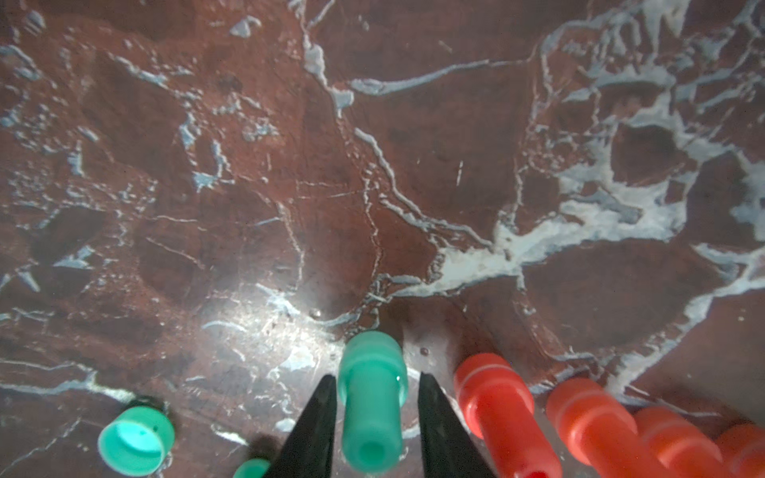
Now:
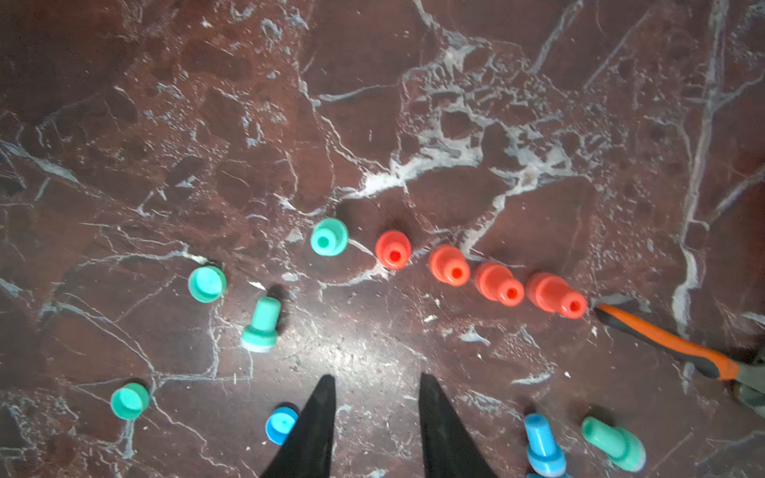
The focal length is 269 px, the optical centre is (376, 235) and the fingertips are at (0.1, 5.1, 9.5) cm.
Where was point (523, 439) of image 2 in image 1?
out of view
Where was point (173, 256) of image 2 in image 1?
[68, 389]
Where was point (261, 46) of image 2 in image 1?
out of view
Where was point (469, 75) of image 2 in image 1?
[695, 44]
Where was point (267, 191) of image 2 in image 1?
[242, 280]
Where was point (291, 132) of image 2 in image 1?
[290, 161]
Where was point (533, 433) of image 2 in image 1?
out of view
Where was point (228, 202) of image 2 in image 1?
[165, 298]
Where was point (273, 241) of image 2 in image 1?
[257, 369]
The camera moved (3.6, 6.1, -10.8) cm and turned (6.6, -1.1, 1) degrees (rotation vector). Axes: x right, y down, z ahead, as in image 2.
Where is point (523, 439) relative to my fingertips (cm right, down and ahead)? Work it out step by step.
Match in image 1: out of view, so can't triangulate
Estimated depth ≈ 23.1 cm
Right of the camera ≈ 12.7 cm
Down from the camera ≈ 16.5 cm
Offset = (right, down, depth) − fingertips = (12.7, 16.5, 23.1) − (0.1, 5.1, 9.5) = (12.6, 11.4, 13.6) cm
Between the fingers? no
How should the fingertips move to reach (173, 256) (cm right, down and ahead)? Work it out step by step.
Match in image 1: (68, 389)
Lens distortion: small
With the camera's turn undone = (68, 389) rotated by (-6.6, 1.1, -1) degrees = (60, 435)
Parallax in y = 435 − 256 = 179 px
Pixels from centre = 435 − 235 = 200 px
Depth = (focal length × move down − pixels from centre × move ahead) / parallax = (269 × 6.1 − 200 × (-10.8)) / 179 = (1640.9 − (-2160)) / 179 = 3800.9 / 179 = 21.2 cm
Right of the camera = (x − centre x) × depth / focal length = (173 − 376) × 21.2 / 269 = -16.0 cm
Down from the camera = (y − centre y) × depth / focal length = (256 − 235) × 21.2 / 269 = 1.7 cm
Offset = (right, down, depth) − fingertips = (-16.0, 1.7, 21.2) − (0.1, 5.1, 9.5) = (-16.1, -3.4, 11.7) cm
Between the fingers? no
